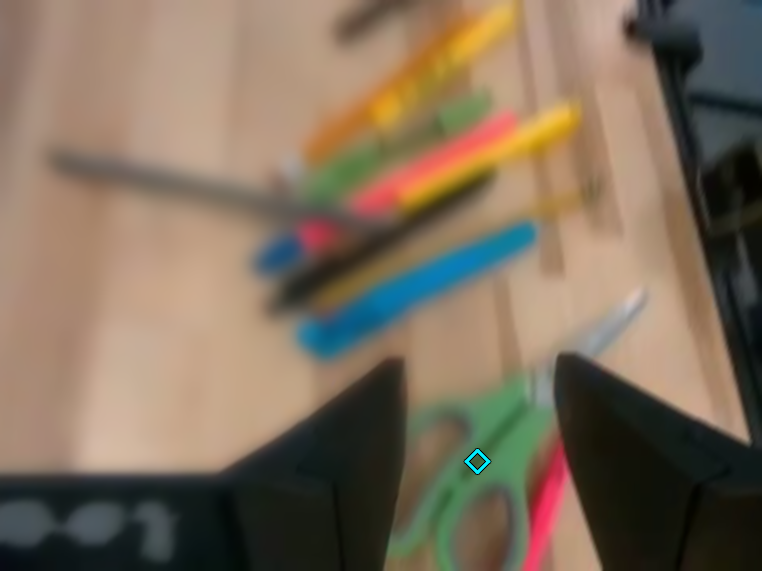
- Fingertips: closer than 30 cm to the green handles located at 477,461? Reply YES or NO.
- YES.
